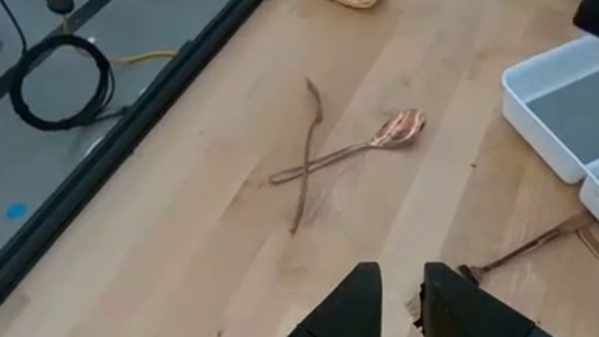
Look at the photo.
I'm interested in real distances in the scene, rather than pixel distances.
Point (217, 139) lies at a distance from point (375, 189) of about 16.1 centimetres.
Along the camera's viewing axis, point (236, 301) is 40.9 centimetres out.
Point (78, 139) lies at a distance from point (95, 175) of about 127.4 centimetres.
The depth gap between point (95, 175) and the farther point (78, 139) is 117.2 centimetres.
